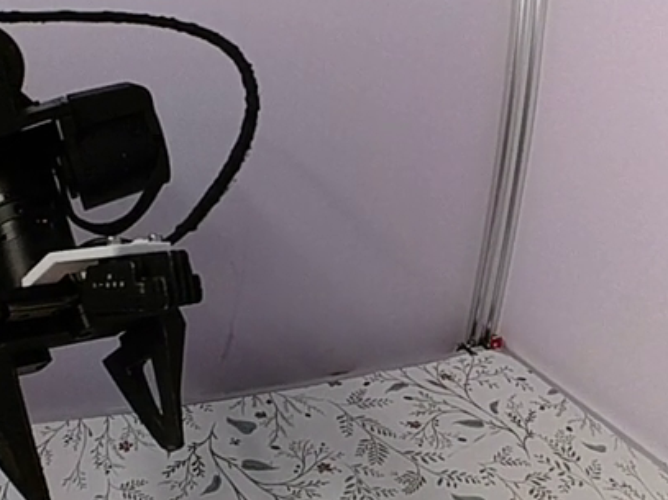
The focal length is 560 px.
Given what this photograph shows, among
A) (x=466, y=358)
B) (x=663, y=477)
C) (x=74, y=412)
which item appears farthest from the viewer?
(x=466, y=358)

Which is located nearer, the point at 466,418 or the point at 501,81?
the point at 466,418

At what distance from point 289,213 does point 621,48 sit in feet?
1.333

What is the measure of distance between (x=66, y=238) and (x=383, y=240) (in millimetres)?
425

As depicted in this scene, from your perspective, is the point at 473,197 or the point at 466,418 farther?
the point at 473,197

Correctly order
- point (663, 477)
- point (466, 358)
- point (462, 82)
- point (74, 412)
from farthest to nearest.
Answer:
point (466, 358), point (462, 82), point (74, 412), point (663, 477)

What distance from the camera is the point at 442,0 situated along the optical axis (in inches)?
23.17

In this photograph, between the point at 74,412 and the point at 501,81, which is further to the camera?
the point at 501,81

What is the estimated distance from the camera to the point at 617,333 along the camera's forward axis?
55.8 centimetres

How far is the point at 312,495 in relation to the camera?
43.2 centimetres

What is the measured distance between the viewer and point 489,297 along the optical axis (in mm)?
740

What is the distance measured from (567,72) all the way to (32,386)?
69.6 cm

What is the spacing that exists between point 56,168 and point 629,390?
58.1cm

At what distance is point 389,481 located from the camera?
45.6 centimetres

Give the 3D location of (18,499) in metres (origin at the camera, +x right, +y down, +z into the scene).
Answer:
(-0.259, 0.203, 0.378)

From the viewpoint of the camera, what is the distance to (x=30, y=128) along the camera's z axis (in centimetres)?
28.8

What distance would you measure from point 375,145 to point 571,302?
0.296 meters

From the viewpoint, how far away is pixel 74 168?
11.62 inches

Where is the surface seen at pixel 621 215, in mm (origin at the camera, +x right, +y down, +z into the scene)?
(309, -38, 548)

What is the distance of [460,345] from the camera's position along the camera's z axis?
0.771 meters

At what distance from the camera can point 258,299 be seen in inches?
24.40

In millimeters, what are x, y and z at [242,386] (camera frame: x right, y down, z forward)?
(-110, 162, 648)

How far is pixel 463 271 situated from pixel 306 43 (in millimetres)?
362
